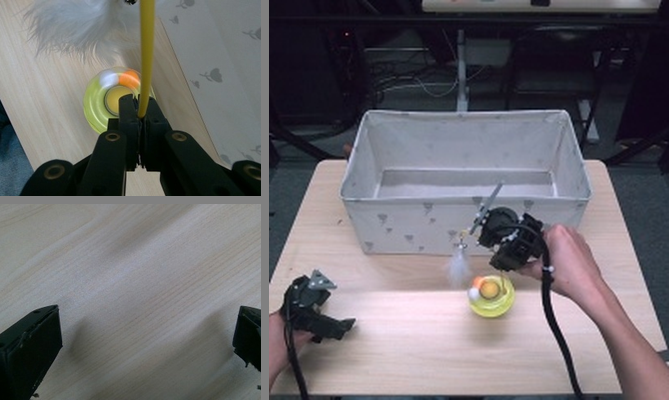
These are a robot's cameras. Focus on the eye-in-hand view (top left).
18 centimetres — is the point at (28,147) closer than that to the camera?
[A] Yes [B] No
B
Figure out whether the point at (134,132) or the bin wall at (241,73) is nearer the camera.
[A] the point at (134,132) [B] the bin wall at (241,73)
A
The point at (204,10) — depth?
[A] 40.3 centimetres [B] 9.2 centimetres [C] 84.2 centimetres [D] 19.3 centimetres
D
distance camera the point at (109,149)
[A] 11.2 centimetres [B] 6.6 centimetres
B
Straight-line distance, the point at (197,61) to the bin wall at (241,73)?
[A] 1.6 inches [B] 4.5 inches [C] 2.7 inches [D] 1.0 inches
C
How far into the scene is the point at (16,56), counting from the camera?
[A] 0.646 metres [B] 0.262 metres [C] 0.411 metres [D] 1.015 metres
B
